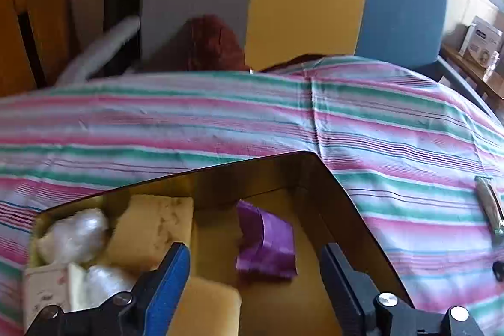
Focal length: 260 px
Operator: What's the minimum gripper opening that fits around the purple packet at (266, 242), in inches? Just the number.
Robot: 1.6
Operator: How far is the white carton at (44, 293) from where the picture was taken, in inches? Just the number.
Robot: 5.1
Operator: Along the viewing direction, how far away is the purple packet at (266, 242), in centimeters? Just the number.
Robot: 19.2
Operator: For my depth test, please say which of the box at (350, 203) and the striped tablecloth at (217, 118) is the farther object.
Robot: striped tablecloth
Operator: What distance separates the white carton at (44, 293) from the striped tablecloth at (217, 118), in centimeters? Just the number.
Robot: 29.0
